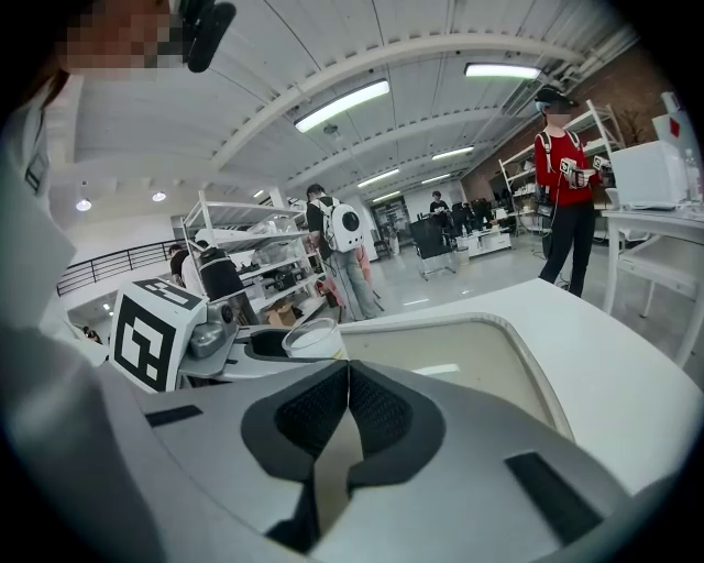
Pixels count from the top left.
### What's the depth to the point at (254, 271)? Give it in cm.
174.8cm

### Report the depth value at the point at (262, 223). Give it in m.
2.216m

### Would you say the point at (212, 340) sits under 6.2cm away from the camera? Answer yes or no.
No

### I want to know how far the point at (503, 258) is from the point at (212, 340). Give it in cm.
341.6cm

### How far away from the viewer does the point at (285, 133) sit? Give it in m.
1.998m

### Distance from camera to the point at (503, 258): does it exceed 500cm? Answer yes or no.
No

